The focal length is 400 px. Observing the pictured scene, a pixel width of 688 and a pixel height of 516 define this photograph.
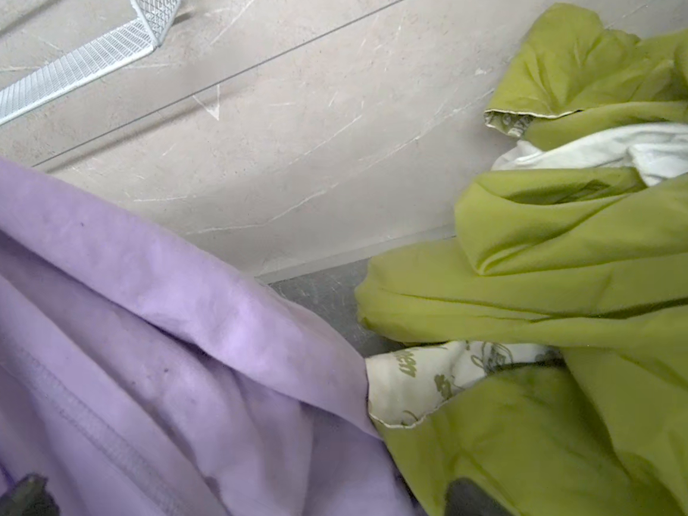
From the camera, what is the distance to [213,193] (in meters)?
0.461

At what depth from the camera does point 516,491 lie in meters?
0.240

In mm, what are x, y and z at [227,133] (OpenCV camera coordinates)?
(-129, -127, 419)

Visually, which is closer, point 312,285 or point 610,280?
point 610,280

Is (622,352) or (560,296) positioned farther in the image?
(560,296)

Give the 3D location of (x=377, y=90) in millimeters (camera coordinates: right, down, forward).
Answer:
(28, -155, 415)

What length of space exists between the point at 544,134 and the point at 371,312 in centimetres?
18.0

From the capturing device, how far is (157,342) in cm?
16.3

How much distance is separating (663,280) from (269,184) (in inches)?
13.28

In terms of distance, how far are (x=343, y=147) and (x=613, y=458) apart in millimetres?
324

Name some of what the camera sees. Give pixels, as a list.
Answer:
- cloth (72, 341)

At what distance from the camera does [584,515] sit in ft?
0.759

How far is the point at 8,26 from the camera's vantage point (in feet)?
1.080

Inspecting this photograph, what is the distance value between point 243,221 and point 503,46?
12.13 inches

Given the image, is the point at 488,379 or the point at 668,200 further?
the point at 488,379

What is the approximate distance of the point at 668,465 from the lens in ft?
0.719

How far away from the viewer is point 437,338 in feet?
1.033

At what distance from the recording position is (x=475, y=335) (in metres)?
0.296
